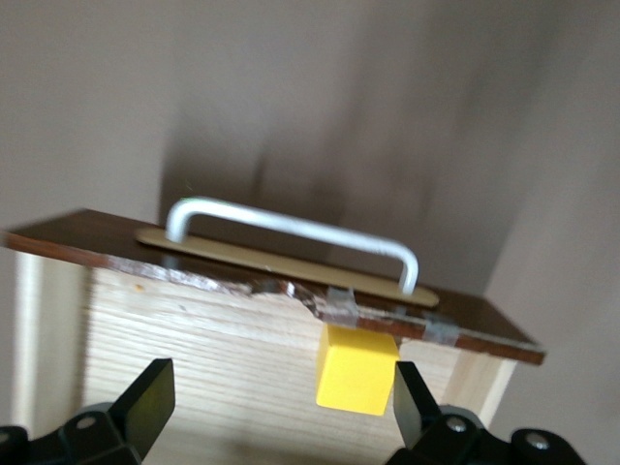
Is the handle within 0.05 m of the gripper's line of approach?
=> No
Is the yellow block right of the gripper or left of it?
=> Right
Distance the end effector must still advance to draw even with the yellow block (m)?
=> 0.080 m
